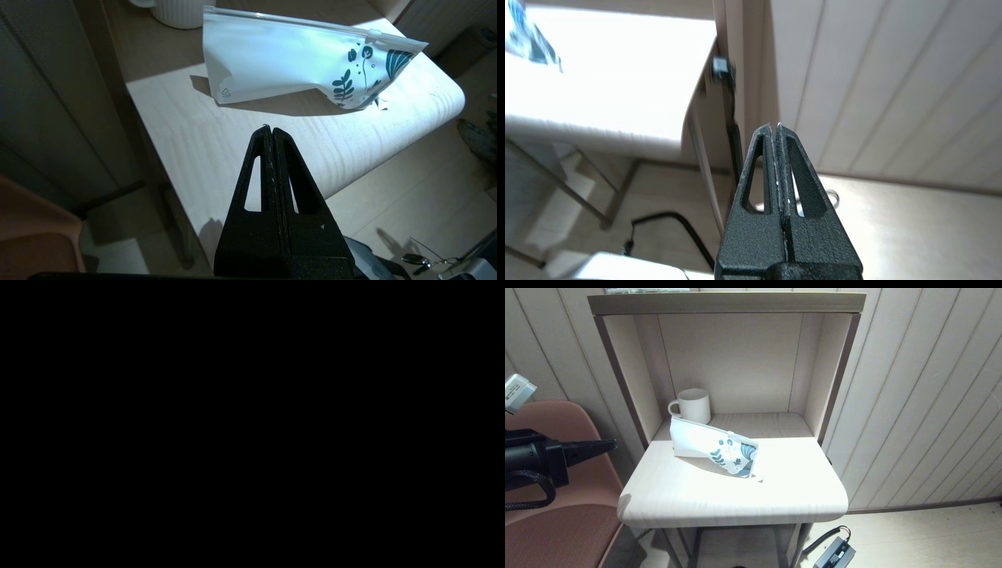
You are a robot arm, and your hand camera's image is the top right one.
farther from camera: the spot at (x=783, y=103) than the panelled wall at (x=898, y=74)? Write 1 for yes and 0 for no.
1
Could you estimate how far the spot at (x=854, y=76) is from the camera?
93.9 centimeters.
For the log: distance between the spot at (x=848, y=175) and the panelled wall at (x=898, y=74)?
73.1 centimeters.
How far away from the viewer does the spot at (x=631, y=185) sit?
140.1 centimeters.
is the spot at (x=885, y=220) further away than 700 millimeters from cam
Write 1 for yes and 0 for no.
1
